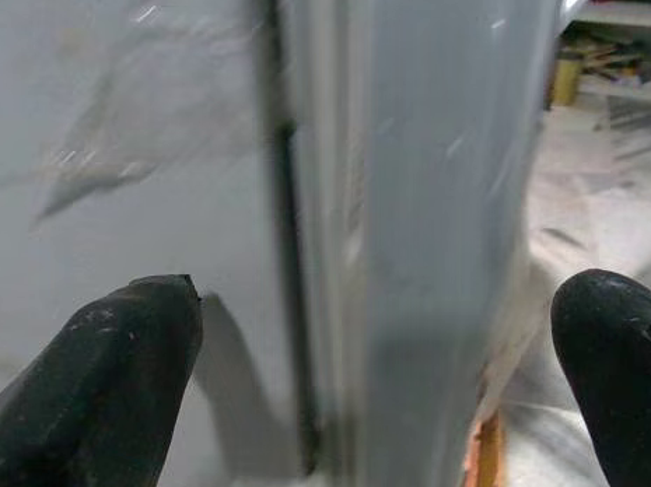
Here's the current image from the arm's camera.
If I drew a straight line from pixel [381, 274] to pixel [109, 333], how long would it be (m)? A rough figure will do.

0.05 m

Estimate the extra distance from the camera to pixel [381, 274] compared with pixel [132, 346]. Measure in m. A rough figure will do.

0.03 m

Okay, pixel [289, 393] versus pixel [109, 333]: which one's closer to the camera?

Pixel [109, 333]

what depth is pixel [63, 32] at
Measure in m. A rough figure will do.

0.09 m

